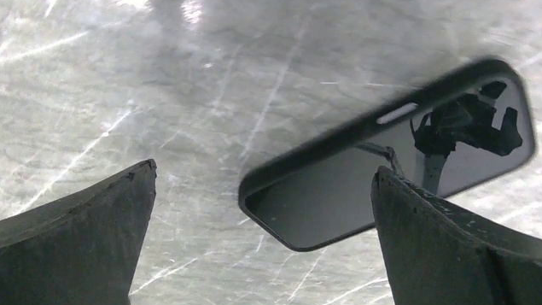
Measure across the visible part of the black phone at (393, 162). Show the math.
Physical span ≈ 15.2 cm
Opposite edges: (260, 225), (526, 100)
Apparent span = √((526 - 260)² + (225 - 100)²) = 294 px
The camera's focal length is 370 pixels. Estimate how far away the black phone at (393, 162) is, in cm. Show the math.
Distance from the camera = focal length · physical span / apparent span = 370 · 15.2 / 294 = 19.1 cm
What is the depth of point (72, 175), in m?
0.197
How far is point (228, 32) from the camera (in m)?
0.150
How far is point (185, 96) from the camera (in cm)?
16.9
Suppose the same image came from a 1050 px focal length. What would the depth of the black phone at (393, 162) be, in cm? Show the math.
Distance from the camera = focal length · physical span / apparent span = 1050 · 15.2 / 294 = 54.3 cm
